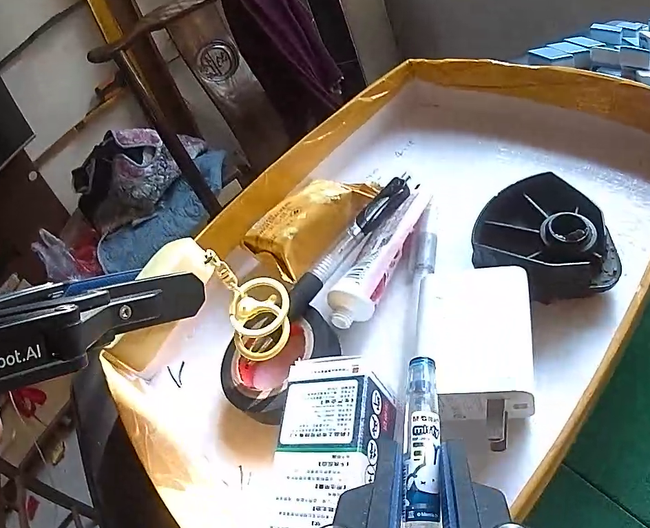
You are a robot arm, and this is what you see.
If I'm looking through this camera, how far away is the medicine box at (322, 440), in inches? I'd say 5.3 inches.
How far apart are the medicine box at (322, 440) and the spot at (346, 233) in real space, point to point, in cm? Looks like 12.0 centimeters.
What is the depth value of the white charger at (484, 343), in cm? About 14.1 centimeters from the camera.
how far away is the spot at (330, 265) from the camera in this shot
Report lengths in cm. Close to 21.3 centimeters.
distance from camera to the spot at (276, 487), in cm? It's 13.1 centimeters away.
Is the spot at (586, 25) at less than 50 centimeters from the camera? no
